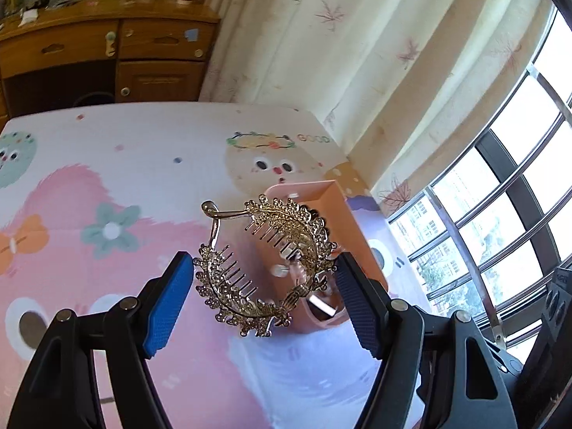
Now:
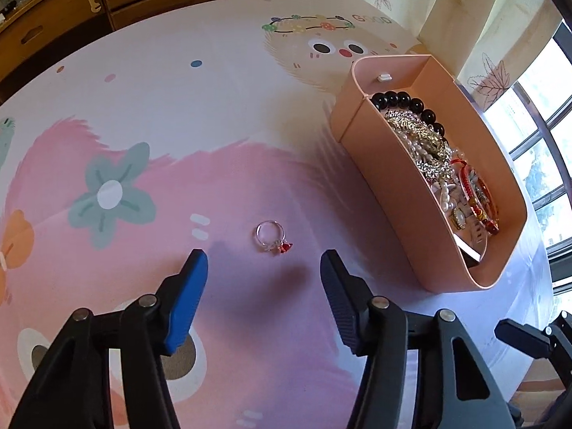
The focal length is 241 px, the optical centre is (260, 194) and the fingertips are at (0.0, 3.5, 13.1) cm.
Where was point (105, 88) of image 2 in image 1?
[115, 154]
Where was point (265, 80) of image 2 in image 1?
[217, 184]
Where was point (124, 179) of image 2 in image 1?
[122, 224]
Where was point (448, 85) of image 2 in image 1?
[341, 204]
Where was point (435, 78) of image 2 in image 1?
[334, 197]
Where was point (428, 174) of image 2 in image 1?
[304, 261]
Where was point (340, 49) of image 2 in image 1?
[275, 167]
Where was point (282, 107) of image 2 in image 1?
[223, 205]
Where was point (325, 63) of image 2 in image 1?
[260, 177]
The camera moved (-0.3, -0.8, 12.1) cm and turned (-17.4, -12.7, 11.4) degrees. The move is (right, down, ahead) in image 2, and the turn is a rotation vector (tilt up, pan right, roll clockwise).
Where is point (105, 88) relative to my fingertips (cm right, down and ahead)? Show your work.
Match in image 1: (115, 154)
Lens distortion: too large to triangulate
Estimated depth ≈ 17.7 cm
Right of the camera ≈ -14.6 cm
Down from the camera ≈ -10.0 cm
From the fingertips = (right, down, depth) − fingertips = (-14.6, -10.0, 17.7) − (0.0, 3.5, 13.1) = (-14.6, -13.5, 4.6) cm
Between the fingers? no
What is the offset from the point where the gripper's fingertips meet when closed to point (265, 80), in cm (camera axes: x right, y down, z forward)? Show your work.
Match in image 1: (217, 184)
Lens distortion: too large to triangulate
Estimated depth ≈ 18.6 cm
Right of the camera ≈ 0.4 cm
Down from the camera ≈ -9.5 cm
From the fingertips = (right, down, depth) − fingertips = (0.4, -9.5, 18.6) − (0.0, 3.5, 13.1) = (0.4, -13.0, 5.5) cm
Between the fingers? no
